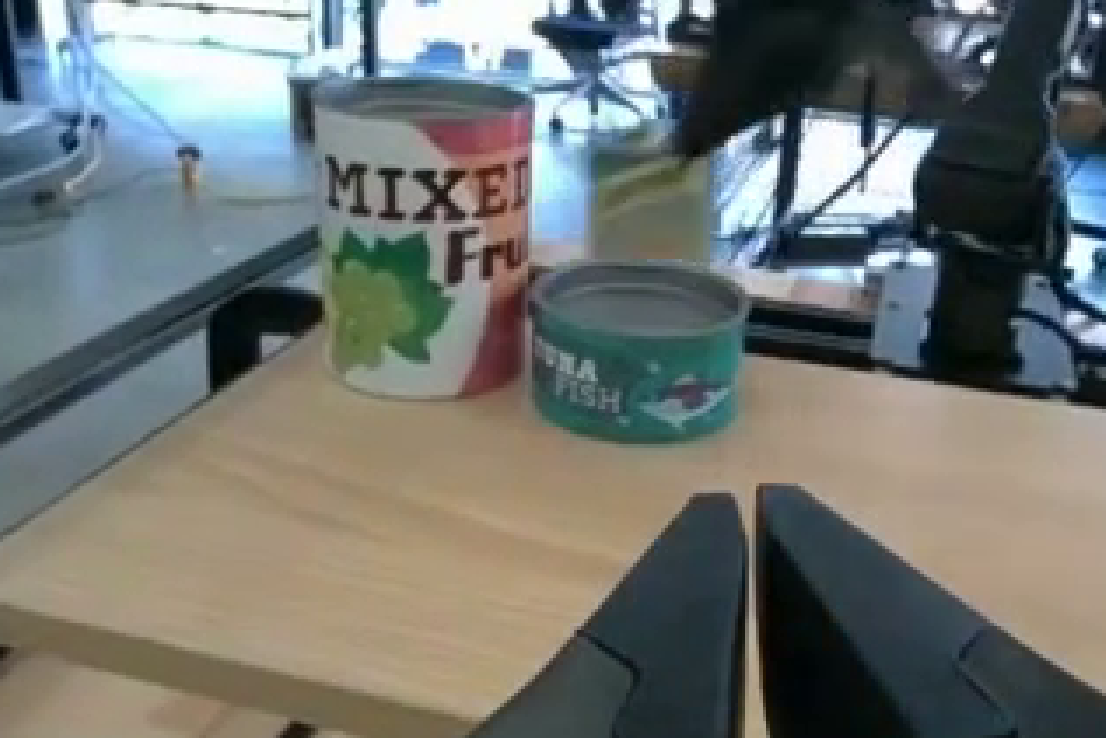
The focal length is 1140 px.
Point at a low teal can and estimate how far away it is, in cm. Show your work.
Position in the image: (621, 386)
Edges: (533, 353), (743, 353)
Apparent span = 743 - 533 = 210 px
True span ≈ 5.8 cm
Distance = focal length * true span / apparent span = 1140 * 5.8 / 210 = 31.5 cm
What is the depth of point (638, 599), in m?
0.08
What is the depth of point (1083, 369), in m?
0.72
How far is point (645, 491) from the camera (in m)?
0.30
